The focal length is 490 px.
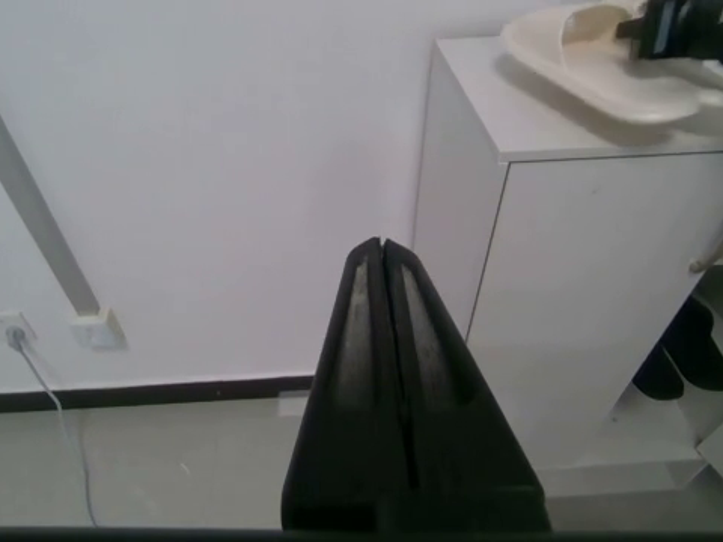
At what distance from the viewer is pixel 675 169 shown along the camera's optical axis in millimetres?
353

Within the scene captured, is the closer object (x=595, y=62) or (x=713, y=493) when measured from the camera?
(x=595, y=62)

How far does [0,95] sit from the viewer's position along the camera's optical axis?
502 millimetres

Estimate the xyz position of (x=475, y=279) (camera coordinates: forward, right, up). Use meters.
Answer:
(0.417, 0.094, -0.007)

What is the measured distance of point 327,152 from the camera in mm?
587

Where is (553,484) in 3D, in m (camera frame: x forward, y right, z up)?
(0.801, 0.308, -0.342)

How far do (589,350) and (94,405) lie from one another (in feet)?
2.756

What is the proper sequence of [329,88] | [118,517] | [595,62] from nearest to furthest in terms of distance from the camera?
1. [595,62]
2. [329,88]
3. [118,517]

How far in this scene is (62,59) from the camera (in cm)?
48.4

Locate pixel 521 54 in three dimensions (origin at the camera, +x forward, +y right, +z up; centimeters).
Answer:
(37.9, 12.0, 16.2)

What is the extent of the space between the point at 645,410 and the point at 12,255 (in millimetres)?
959

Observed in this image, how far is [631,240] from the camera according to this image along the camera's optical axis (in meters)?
0.397

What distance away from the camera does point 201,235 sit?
65.4cm

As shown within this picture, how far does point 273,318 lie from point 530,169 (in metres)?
0.534

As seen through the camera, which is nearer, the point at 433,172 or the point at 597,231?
the point at 597,231

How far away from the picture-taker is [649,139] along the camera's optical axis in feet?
1.118

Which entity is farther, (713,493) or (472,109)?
(713,493)

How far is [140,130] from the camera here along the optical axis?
0.543 metres

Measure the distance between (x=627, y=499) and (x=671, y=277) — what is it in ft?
1.806

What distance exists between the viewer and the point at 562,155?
33.3 cm

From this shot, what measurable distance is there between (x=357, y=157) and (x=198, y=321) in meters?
0.377

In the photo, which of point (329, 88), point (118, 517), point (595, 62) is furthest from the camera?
point (118, 517)

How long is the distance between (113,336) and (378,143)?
50.5cm
